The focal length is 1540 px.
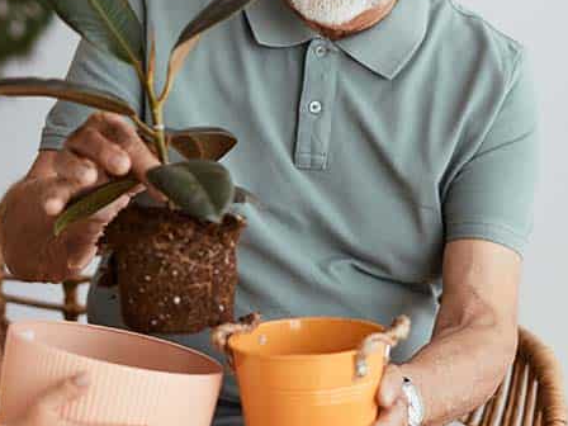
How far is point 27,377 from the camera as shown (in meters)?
1.25

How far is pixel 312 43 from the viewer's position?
2.00m

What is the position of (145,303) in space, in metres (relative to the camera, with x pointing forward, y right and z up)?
(1.37, -0.12, -0.08)

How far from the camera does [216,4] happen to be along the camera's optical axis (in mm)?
1341

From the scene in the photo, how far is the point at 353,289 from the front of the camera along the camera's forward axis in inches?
77.7

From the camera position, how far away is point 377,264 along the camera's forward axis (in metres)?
1.99

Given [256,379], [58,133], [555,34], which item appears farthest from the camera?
[555,34]

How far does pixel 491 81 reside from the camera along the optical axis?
200 cm

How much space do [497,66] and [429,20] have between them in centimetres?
12

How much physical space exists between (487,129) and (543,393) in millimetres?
355

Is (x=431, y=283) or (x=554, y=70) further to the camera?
(x=554, y=70)

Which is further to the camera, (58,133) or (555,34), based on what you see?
(555,34)

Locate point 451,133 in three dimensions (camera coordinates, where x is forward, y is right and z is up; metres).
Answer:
(1.97, 0.22, 0.10)

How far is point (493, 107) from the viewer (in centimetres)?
198

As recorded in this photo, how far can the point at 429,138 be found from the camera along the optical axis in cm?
198

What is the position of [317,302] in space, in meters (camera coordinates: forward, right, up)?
(1.97, 0.04, -0.11)

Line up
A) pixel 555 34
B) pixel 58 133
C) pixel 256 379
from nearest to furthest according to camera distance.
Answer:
1. pixel 256 379
2. pixel 58 133
3. pixel 555 34

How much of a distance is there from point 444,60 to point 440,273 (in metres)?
0.28

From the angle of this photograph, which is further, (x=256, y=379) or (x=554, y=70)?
(x=554, y=70)

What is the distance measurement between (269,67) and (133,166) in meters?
0.64

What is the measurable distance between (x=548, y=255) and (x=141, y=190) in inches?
116

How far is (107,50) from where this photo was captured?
4.70ft

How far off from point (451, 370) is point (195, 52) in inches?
21.9
